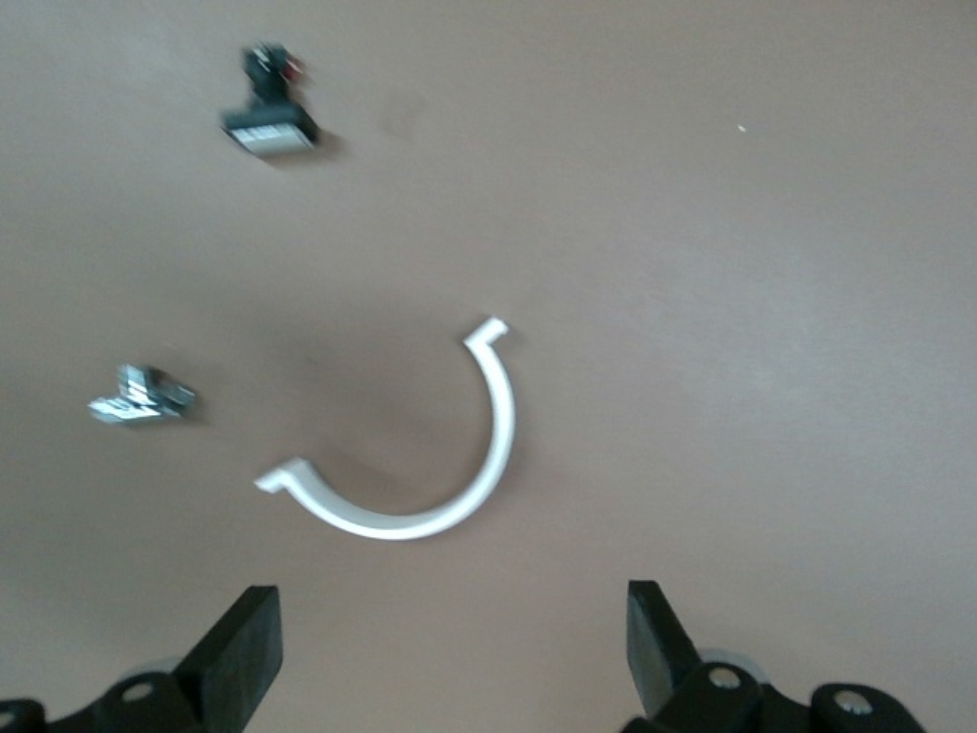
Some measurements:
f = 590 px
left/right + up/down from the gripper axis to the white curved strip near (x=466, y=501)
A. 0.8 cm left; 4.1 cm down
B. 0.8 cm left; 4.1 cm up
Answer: A
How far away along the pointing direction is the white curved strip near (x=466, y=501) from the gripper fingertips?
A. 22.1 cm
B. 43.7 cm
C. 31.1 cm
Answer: A
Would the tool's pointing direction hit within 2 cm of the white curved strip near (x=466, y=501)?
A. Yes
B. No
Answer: B
